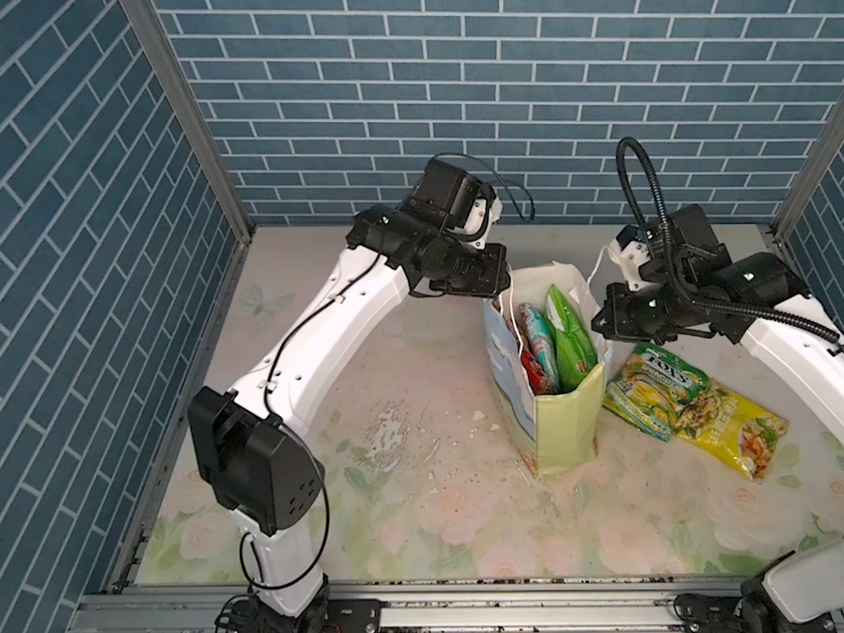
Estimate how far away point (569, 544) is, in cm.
83.0
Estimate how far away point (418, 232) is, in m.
0.548
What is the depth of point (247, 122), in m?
1.069
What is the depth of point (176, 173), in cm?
102.0
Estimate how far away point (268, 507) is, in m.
0.471
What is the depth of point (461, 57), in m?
0.967
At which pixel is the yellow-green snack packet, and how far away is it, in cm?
(717, 419), 91.3 cm
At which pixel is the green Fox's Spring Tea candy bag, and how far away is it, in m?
(649, 395), 0.940 m
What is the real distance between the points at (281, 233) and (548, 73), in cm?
67.6
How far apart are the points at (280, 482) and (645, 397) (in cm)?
64.4
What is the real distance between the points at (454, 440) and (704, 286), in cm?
53.1
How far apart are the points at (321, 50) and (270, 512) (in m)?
0.764
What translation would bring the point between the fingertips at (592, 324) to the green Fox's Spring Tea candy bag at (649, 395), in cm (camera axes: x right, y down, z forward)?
12.3, 13.1, 16.3
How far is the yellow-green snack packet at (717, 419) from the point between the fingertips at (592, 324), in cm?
31.0
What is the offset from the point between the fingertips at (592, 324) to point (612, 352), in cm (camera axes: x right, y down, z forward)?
1.6, 3.2, -4.8
